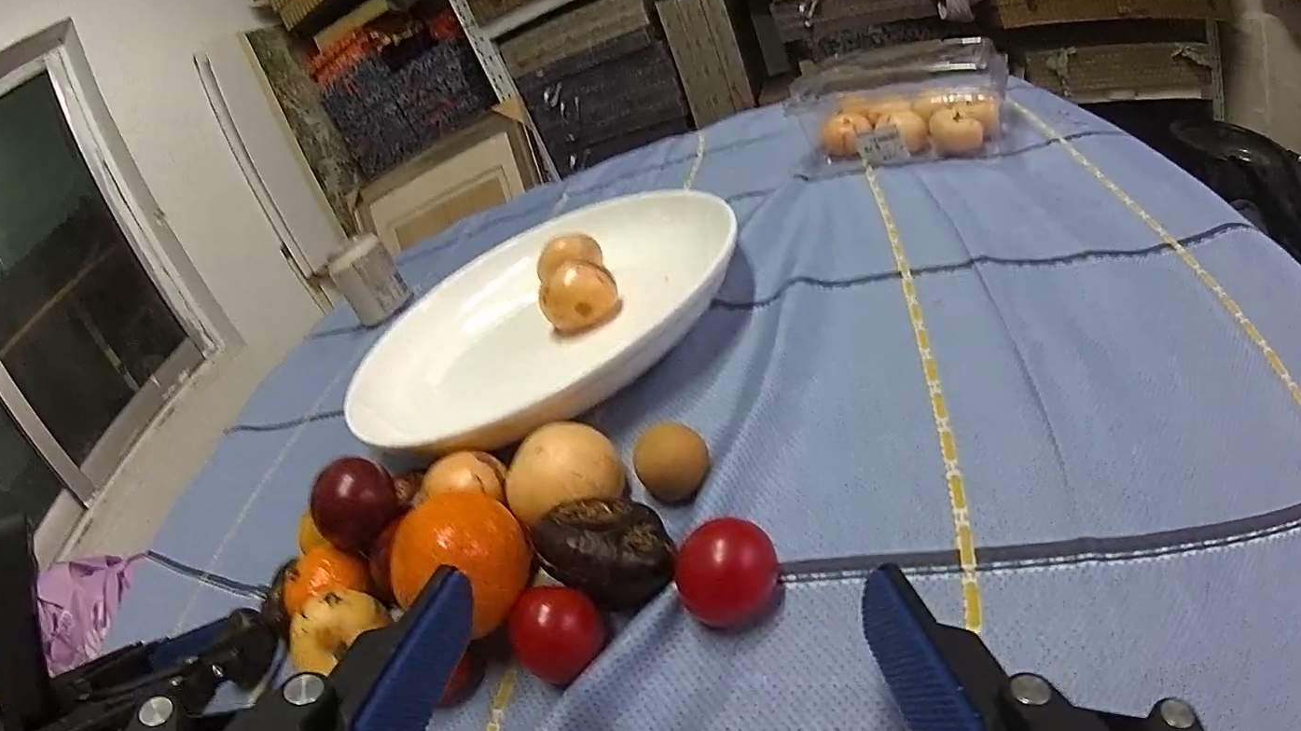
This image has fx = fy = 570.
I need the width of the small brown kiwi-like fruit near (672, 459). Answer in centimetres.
2.8 centimetres.
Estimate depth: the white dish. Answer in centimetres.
34.9 centimetres.
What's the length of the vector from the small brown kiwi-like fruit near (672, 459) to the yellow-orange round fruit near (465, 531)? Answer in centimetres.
7.7 centimetres.
